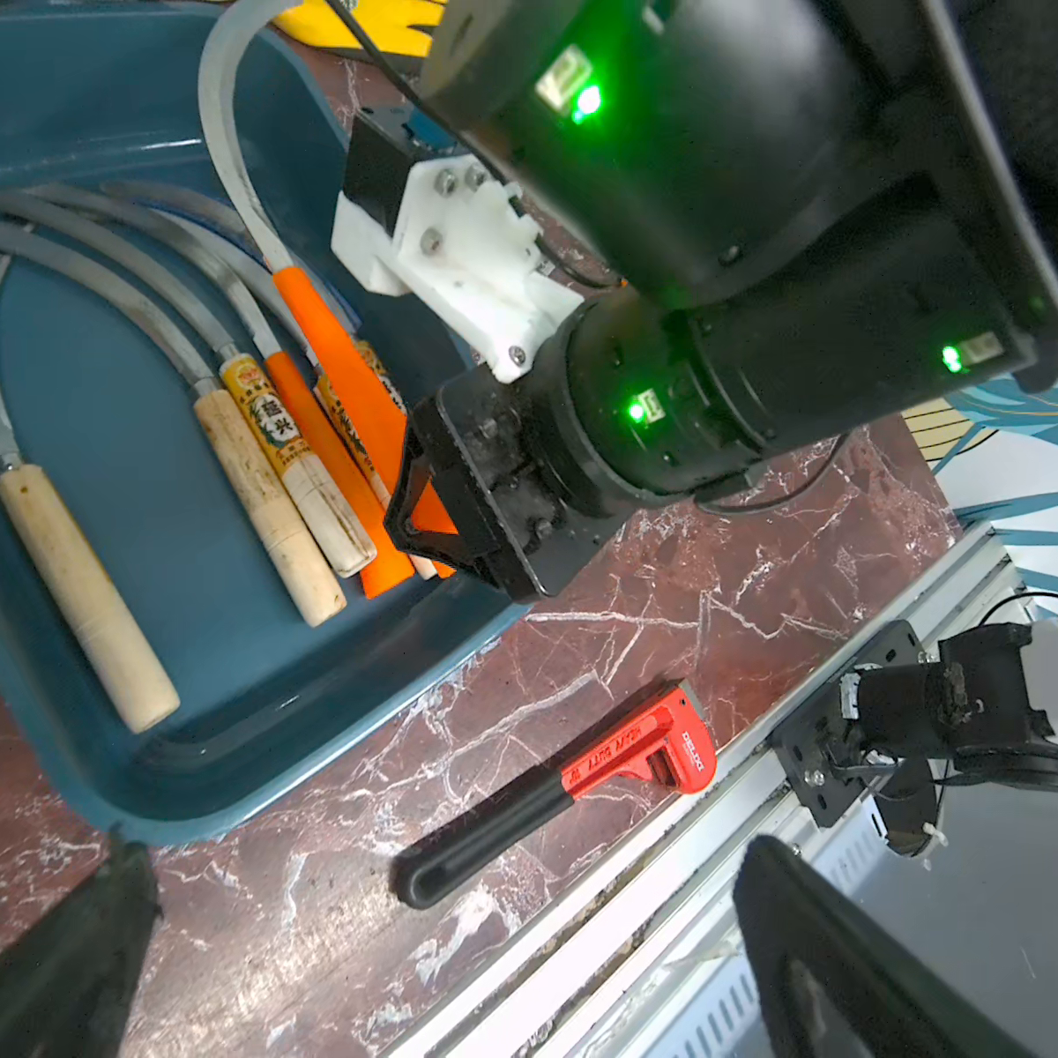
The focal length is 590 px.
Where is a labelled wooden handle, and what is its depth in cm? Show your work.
Position in the image: (123, 659)
Opposite edges: (14, 468), (158, 720)
Apparent span = √((158 - 14)² + (720 - 468)²) = 290 px
Physical span ≈ 12.7 cm
Depth = focal length × physical span / apparent span = 590 × 12.7 / 290 = 25.8 cm
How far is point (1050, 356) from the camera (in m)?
0.10
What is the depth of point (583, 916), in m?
0.35
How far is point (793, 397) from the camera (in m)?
0.13
